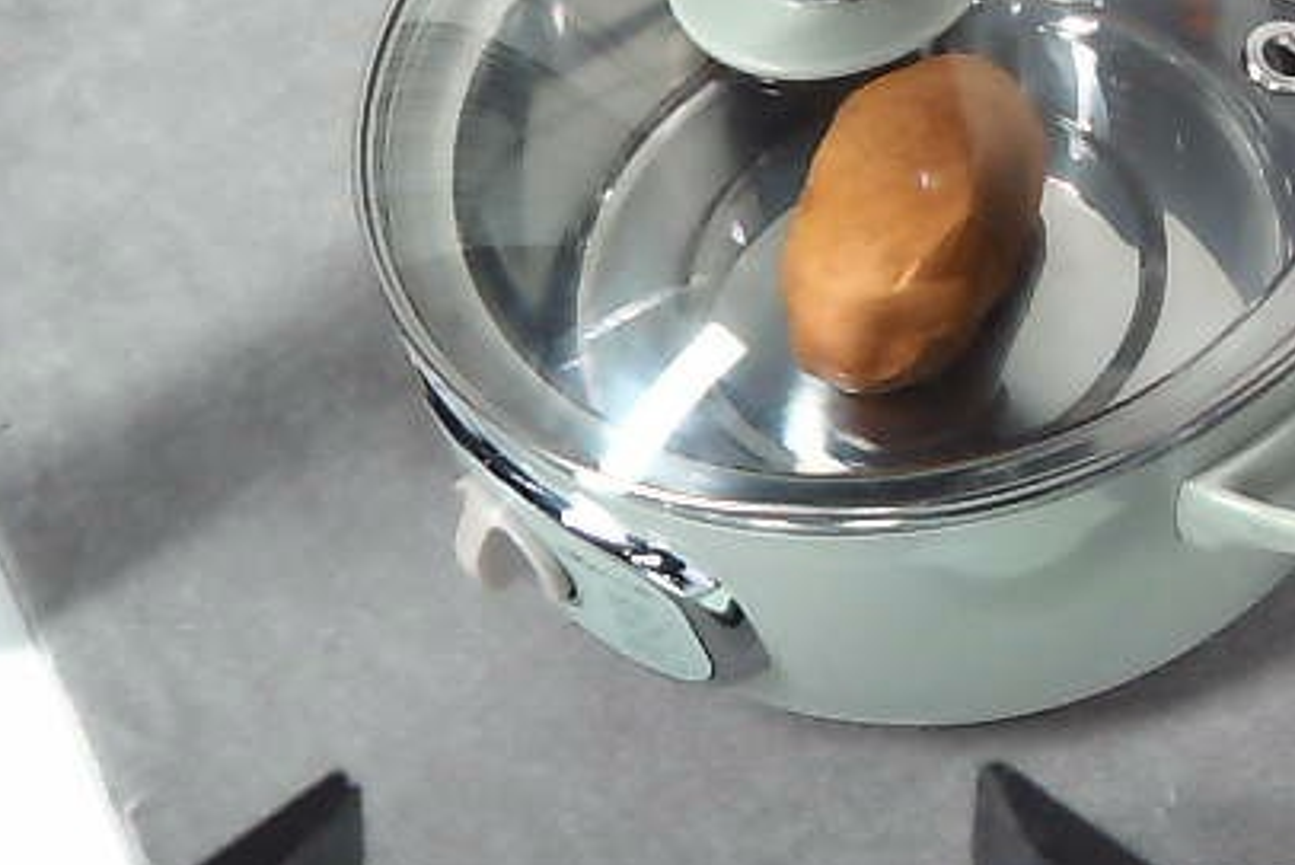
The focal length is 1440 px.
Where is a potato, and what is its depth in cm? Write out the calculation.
Position in the image: (913, 228)
Edge pixels: (860, 391), (972, 55)
Span in the image = sqrt((972 - 860)^2 + (391 - 55)^2) = 354 px
Real span ≈ 9.0 cm
Depth = focal length * real span / span in the image = 1440 * 9.0 / 354 = 36.6 cm
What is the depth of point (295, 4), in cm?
58.8
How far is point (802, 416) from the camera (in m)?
0.392
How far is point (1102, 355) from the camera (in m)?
0.378
